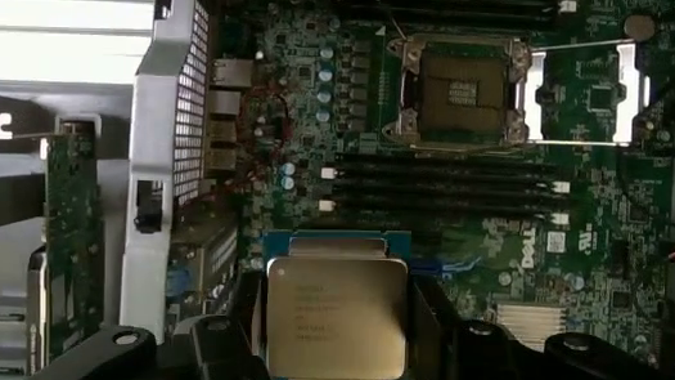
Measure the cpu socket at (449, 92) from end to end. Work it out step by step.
Real span: about 8.3 cm
Edge pixels: (398, 90), (522, 95)
Span in the image = sqrt((522 - 398)^2 + (95 - 90)^2) = 124 px
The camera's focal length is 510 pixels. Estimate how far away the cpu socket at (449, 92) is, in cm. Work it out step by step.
Distance from the camera = focal length * real span / span in the image = 510 * 8.3 / 124 = 34.1 cm
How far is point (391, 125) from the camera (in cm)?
34.3
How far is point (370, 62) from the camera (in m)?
0.344
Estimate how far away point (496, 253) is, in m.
0.341
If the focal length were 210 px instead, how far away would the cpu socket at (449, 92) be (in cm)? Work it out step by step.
Distance from the camera = focal length * real span / span in the image = 210 * 8.3 / 124 = 14.1 cm
